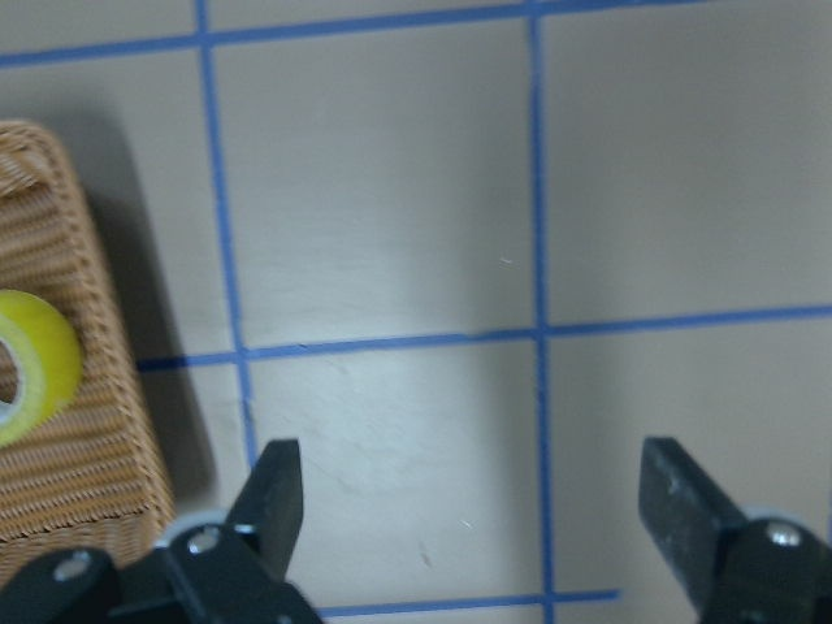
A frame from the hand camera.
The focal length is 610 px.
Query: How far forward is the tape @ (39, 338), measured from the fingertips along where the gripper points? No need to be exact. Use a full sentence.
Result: The approach depth from the fingertips to the tape @ (39, 338) is about 26 cm.
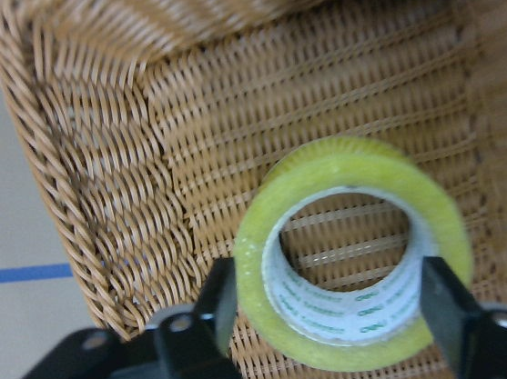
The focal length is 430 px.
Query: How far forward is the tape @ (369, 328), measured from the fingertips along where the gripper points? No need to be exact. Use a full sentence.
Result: The approach depth from the fingertips to the tape @ (369, 328) is about 5 cm.
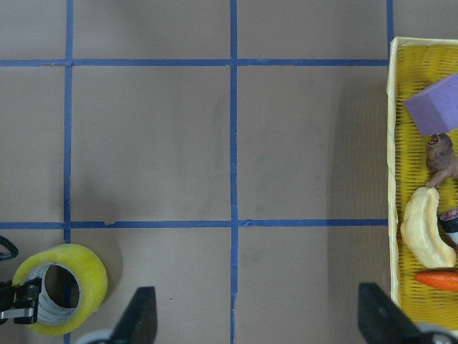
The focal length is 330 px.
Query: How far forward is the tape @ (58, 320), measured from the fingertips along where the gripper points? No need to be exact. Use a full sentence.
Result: The approach depth from the fingertips to the tape @ (58, 320) is about 27 cm.
